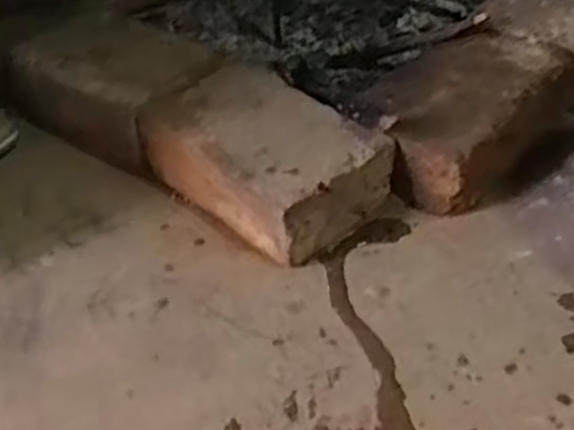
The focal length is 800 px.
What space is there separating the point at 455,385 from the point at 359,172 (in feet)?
0.88

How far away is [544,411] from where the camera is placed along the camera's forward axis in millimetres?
714

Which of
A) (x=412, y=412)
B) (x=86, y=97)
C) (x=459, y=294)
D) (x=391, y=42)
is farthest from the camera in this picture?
(x=391, y=42)

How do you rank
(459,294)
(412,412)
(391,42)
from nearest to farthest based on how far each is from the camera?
(412,412)
(459,294)
(391,42)

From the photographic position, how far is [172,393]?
0.75 meters

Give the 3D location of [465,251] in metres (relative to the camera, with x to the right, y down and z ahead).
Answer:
(0.197, 0.040, 0.887)

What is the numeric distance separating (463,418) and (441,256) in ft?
0.71

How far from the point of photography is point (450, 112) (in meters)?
0.93

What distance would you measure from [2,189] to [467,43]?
2.096 feet

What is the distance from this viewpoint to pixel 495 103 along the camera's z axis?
0.94 m

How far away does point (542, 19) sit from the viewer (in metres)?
1.11

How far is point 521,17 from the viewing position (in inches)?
44.09

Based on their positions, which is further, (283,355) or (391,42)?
(391,42)

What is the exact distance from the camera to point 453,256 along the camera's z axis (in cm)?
88.0

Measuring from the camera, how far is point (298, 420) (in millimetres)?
718

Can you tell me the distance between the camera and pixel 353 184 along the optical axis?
35.52 inches

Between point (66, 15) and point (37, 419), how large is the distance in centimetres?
68.1

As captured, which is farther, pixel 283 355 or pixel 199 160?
pixel 199 160

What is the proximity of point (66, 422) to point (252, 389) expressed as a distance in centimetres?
17.3

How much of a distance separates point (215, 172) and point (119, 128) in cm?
17.2

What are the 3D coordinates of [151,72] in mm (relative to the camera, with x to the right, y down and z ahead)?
(-178, -186, 1051)

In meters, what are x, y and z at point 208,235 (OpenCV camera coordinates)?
(-0.091, 0.024, 0.929)
